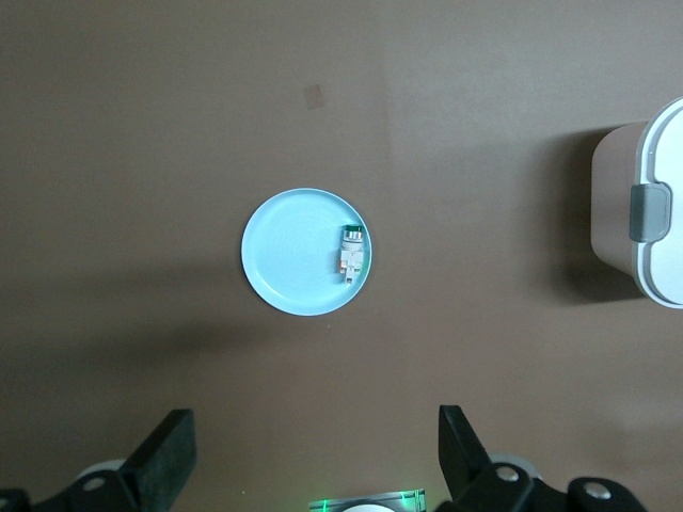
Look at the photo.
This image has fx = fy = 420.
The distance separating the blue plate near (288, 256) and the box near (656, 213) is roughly forty-five centimetres.
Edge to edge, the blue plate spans nineteen centimetres.
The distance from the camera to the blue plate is sixty centimetres.
